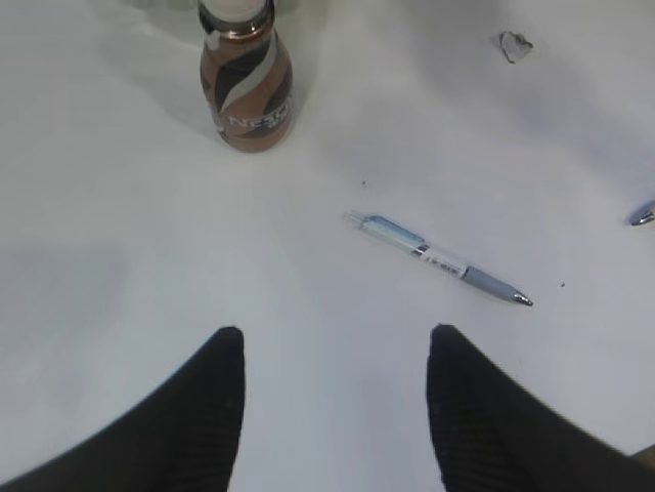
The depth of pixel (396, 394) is 14.0 in.
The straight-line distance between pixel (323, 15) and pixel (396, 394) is 11.7 in.
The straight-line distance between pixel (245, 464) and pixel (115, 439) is 11.6 in.
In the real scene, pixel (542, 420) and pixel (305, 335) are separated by 11.3 in, point to point.
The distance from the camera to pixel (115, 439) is 2.9 in.
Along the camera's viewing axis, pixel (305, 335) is 14.1 in out.
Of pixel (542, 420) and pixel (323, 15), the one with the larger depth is pixel (323, 15).
